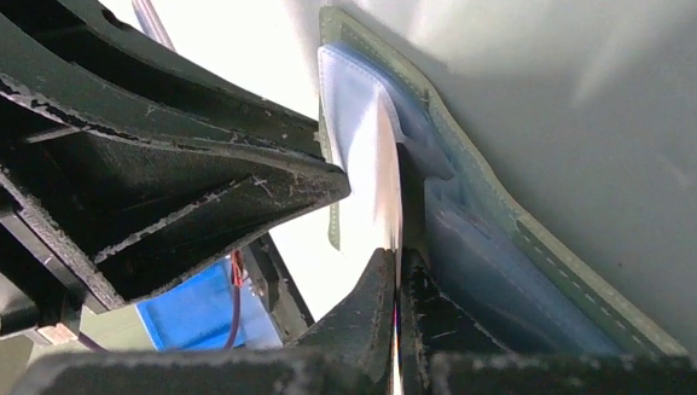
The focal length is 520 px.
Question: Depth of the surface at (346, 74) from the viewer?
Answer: Somewhere near 0.155 m.

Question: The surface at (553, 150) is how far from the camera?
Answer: The surface at (553, 150) sits about 0.095 m away.

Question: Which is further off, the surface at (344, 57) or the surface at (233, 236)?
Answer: Looks like the surface at (233, 236).

